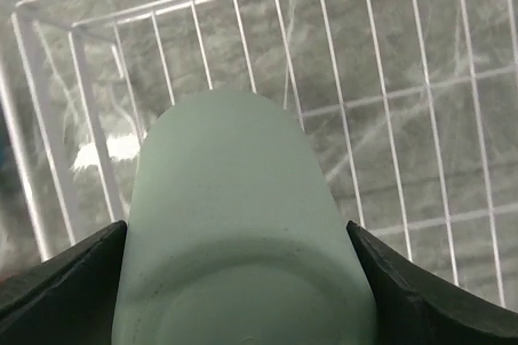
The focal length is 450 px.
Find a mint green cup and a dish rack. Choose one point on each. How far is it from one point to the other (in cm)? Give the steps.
Mint green cup: at (246, 325), depth ~ 9.9 cm
Dish rack: at (103, 31), depth ~ 33.7 cm
Difference across the image ~ 18.2 cm
Depth difference = 33.7 - 9.9 = 23.8 cm
Straight-line distance = sqrt(difference across the image**2 + depth difference**2) = sqrt(18.2**2 + 23.8**2) = 30.0 cm
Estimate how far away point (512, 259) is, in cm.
32.7
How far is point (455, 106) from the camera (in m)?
0.32
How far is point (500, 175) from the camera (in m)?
0.32
